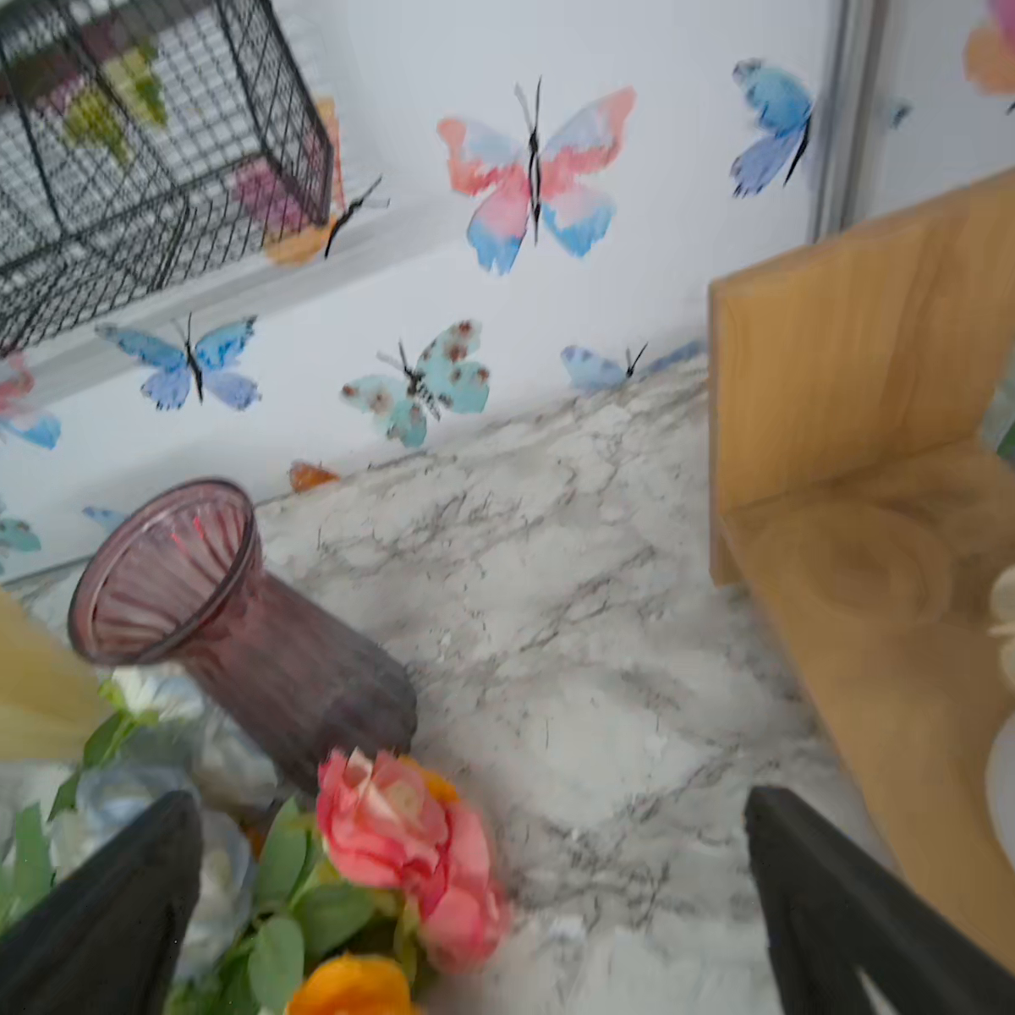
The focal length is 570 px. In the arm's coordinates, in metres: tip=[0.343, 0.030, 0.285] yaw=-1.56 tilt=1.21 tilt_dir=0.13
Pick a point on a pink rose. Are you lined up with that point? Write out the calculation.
Pink rose: at (399, 818)
Going straight down, the gripper lands at: (628, 979)
Offset right in the picture: about -0.093 m
Offset up in the picture: about 0.054 m
Picture right, in the arm's axes = (cos(yaw), sin(yaw)) = (cos(-1.56), sin(-1.56)) = (0.011, -1.000)
Picture up, in the arm's axes = (-sin(yaw), cos(yaw)) = (1.000, 0.011)
Move = offset right * picture right + offset up * picture up = -0.093 * (0.011, -1.000) + 0.054 * (1.000, 0.011) = (0.053, 0.094) m
Goal = tip + move = (0.343, 0.030) + (0.053, 0.094) = (0.396, 0.124) m
Length of the move = sqrt(0.053^2 + 0.094^2) = 0.108 m
Lined up (within 0.02 m)? 0.108 >= 0.02, so no
